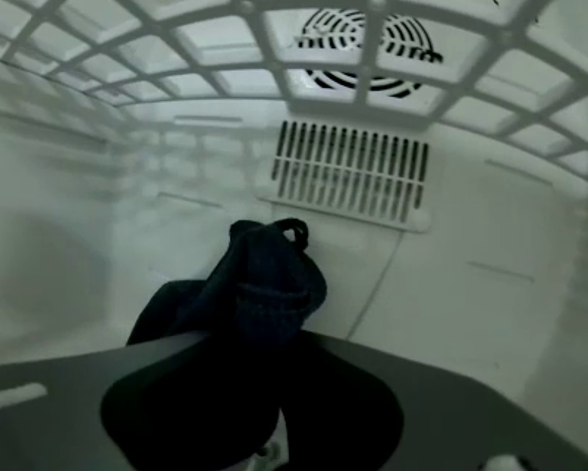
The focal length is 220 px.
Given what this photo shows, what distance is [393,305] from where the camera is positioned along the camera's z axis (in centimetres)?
12.5

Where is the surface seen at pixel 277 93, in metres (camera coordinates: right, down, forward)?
(-0.006, -0.070, 0.097)

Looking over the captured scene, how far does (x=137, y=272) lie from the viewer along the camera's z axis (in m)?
0.152

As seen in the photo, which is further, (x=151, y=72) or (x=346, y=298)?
(x=346, y=298)

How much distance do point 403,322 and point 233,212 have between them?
12.4cm

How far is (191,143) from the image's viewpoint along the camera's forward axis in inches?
5.41

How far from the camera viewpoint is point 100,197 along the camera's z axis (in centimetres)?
13.2

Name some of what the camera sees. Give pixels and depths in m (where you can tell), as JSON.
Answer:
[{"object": "bunched dark cloth", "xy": [258, 288]}, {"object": "back wall vent", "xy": [352, 172], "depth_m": 0.124}]

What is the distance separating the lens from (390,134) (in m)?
0.118

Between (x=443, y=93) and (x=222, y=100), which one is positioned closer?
(x=443, y=93)

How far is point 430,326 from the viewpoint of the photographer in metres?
0.121

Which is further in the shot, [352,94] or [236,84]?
[236,84]

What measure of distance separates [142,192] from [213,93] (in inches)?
3.85

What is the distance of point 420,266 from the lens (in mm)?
122

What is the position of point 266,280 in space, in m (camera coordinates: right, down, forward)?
(-0.012, 0.019, 0.093)

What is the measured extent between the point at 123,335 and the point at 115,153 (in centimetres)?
16.0

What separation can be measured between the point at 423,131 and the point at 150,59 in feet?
0.684

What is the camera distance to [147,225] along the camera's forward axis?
147mm
